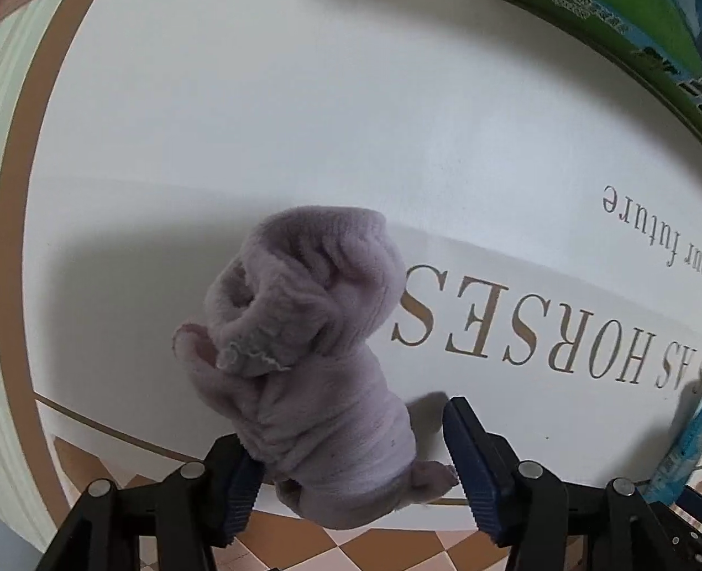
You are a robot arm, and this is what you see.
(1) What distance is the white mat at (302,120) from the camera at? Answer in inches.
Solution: 3.7 inches or so.
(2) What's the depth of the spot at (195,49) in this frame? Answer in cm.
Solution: Estimated at 8.5 centimetres.
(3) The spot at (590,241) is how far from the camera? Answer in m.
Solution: I'd say 0.105 metres.
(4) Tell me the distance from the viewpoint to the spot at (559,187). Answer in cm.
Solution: Looks like 10.1 centimetres.
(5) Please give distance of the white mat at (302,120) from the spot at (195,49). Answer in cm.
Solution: It's about 4.9 centimetres.
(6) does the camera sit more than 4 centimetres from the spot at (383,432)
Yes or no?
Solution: yes
